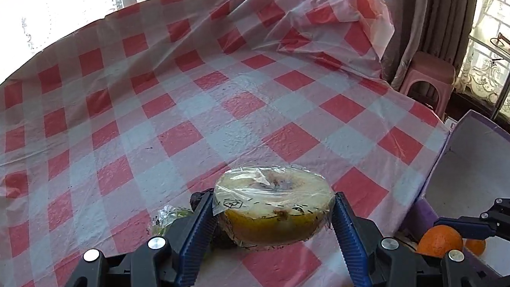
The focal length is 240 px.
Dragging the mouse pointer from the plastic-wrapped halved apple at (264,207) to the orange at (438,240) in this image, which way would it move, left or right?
right
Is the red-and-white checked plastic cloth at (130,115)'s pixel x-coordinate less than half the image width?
yes
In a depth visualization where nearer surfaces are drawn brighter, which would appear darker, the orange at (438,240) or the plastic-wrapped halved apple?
the orange
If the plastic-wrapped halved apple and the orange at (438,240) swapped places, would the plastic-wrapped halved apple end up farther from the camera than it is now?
yes
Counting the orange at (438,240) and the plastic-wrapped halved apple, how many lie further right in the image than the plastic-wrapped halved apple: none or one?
one
